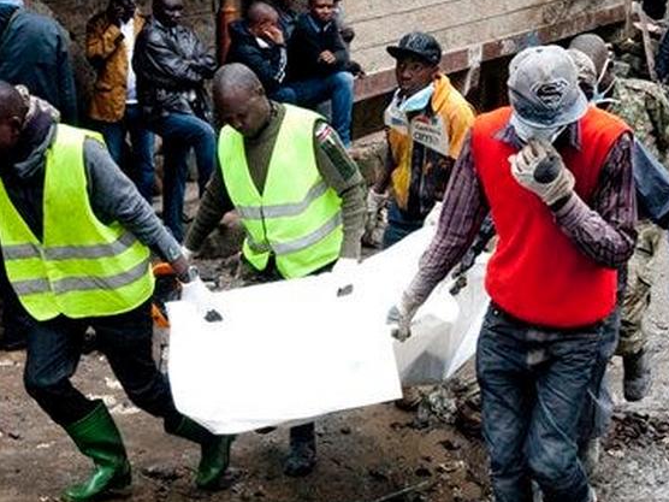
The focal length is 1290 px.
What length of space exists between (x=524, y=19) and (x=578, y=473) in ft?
28.2

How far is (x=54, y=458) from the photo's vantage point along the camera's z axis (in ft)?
16.8

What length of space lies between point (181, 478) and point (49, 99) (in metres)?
2.09

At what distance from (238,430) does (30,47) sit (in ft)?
8.64

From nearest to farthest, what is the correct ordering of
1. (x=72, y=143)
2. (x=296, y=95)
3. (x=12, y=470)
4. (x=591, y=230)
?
(x=591, y=230)
(x=72, y=143)
(x=12, y=470)
(x=296, y=95)

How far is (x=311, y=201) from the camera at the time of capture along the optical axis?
4.70 metres

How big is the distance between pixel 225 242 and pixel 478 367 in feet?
12.8

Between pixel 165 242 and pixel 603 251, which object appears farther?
pixel 165 242

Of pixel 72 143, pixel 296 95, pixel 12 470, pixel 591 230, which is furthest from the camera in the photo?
pixel 296 95

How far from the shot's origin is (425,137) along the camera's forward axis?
543 centimetres

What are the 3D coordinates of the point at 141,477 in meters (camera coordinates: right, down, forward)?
(-0.73, 0.86, 4.89)

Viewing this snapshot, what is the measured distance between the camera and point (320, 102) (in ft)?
27.8

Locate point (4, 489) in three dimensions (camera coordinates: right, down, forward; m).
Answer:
(-1.21, 0.87, 4.73)

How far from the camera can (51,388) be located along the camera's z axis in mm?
4372

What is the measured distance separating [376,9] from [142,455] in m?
5.43

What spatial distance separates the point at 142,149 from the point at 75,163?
2.95 m

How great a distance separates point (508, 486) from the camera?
407 cm

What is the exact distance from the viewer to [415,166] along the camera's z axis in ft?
18.1

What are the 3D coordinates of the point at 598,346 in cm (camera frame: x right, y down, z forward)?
(83, 30, 406)

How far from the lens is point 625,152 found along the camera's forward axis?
3.66m

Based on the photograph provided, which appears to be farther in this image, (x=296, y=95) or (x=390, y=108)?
(x=296, y=95)

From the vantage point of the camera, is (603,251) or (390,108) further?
(390,108)

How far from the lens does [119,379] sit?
4554 millimetres
